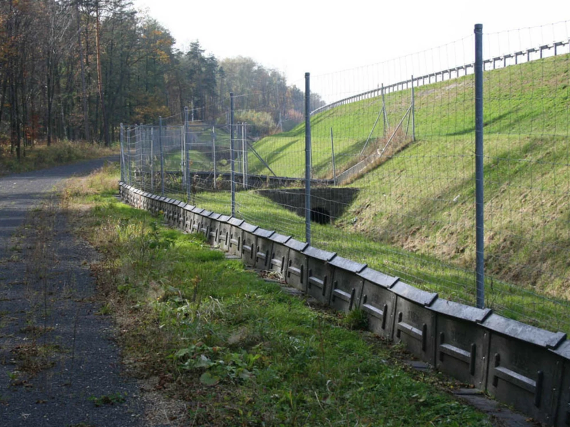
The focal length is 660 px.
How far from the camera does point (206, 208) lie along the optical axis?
14.2m

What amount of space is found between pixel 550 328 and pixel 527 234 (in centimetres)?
506

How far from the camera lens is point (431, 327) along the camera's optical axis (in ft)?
16.9

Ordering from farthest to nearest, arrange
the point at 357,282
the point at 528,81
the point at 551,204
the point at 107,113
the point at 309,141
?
the point at 107,113 > the point at 528,81 > the point at 551,204 > the point at 309,141 > the point at 357,282

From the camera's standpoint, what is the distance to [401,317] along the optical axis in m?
5.64

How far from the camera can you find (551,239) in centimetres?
1000

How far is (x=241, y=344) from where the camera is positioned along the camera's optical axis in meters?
5.46

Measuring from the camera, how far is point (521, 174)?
1233 cm

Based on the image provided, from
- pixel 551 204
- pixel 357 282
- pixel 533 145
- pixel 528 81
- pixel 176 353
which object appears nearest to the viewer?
pixel 176 353

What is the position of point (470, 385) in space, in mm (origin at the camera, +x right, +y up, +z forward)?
(1342, -1248, 4705)

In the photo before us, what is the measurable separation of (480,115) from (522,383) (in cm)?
191

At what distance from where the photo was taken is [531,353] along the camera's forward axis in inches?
162

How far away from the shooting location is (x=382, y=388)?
448cm

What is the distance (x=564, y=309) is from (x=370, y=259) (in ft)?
7.70

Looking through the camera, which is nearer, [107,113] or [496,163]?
[496,163]

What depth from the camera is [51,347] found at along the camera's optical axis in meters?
5.53

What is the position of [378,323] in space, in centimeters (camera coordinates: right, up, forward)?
(87, -102, 603)

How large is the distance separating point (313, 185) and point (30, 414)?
16228 millimetres

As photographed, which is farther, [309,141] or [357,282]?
[309,141]

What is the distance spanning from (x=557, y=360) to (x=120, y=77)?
221 feet

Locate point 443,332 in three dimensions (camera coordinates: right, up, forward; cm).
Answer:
(122, -92, 503)

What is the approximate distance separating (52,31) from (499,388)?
57.7 metres

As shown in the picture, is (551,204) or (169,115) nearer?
(551,204)
